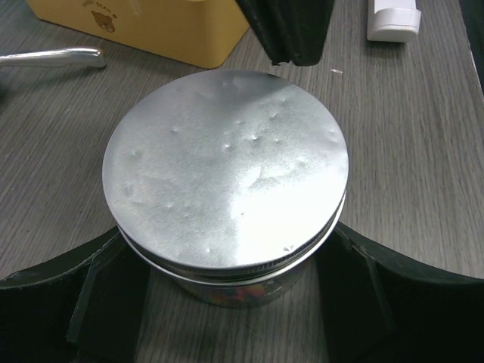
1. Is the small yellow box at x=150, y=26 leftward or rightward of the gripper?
Left
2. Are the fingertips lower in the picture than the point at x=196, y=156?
Yes
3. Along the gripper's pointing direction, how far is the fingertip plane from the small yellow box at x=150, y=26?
13.7 centimeters
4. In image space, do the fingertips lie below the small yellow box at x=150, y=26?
Yes
